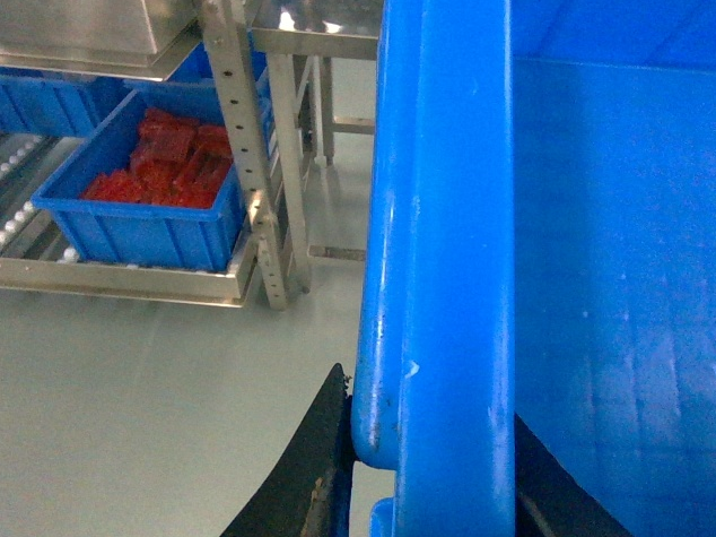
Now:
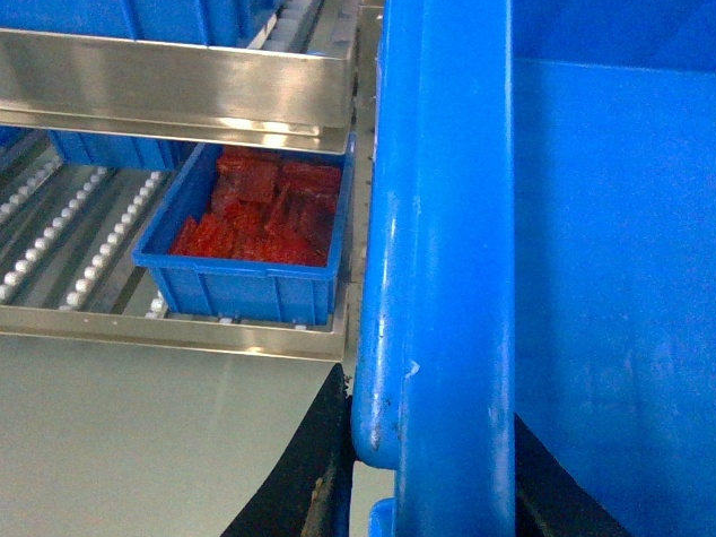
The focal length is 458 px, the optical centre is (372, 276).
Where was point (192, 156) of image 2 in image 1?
[109, 116]
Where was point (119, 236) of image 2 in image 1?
hidden
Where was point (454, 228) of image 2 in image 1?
moved
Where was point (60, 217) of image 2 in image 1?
out of view
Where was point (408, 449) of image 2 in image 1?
on the gripper
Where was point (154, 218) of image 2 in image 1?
[60, 168]
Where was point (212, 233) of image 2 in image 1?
[121, 186]
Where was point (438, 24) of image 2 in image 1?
moved
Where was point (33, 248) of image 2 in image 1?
out of view
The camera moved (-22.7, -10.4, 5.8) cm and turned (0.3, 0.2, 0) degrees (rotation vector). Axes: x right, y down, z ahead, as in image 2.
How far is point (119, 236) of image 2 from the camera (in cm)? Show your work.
Same point in image 1: hidden, so can't triangulate
Depth by eye ~ 106.0 cm
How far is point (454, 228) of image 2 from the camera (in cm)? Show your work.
Same point in image 1: it moved, so can't triangulate
Depth by eye ~ 6.9 cm
